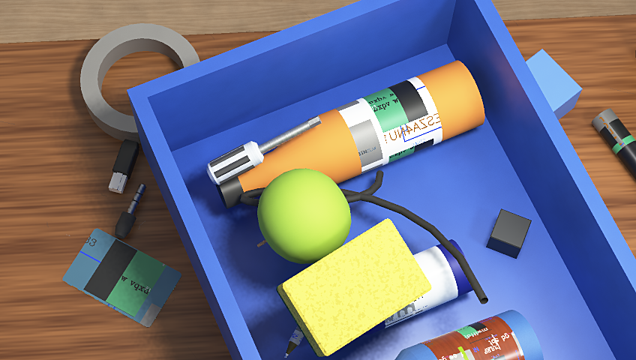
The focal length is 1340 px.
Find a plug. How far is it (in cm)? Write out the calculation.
Position in the image: (124, 165)
Edge pixels: (115, 191), (132, 141)
Size in the image = √((132 - 115)² + (191 - 141)²) = 53 px
True size ≈ 4.7 cm
Depth = focal length · true size / size in the image = 1340 · 4.7 / 53 = 118.8 cm
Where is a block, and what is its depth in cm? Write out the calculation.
Position in the image: (508, 233)
Edge pixels: (501, 253), (516, 214)
Size in the image = √((516 - 501)² + (253 - 214)²) = 42 px
True size ≈ 3.5 cm
Depth = focal length · true size / size in the image = 1340 · 3.5 / 42 = 111.7 cm
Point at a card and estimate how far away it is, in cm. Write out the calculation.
Position in the image: (122, 277)
Edge pixels: (78, 253), (166, 301)
Size in the image = √((166 - 78)² + (301 - 253)²) = 100 px
True size ≈ 8.6 cm
Depth = focal length · true size / size in the image = 1340 · 8.6 / 100 = 115.2 cm
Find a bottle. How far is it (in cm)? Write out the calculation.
Position in the image: (373, 130)
Edge pixels: (219, 192), (478, 89)
Size in the image = √((478 - 219)² + (192 - 89)²) = 279 px
True size ≈ 23.4 cm
Depth = focal length · true size / size in the image = 1340 · 23.4 / 279 = 112.4 cm
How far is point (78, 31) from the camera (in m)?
2.20
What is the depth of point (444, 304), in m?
1.11
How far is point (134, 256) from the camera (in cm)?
112.6
